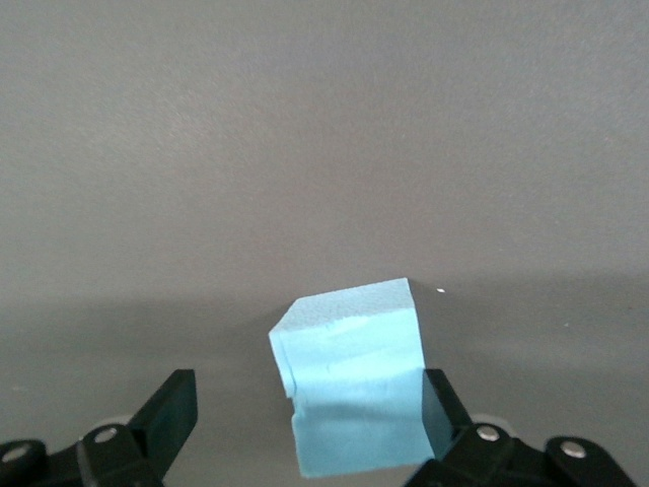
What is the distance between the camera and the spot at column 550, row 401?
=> 0.202 meters
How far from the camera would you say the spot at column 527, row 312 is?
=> 0.199 meters
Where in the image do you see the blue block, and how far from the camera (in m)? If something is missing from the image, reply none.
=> column 350, row 386, 0.146 meters
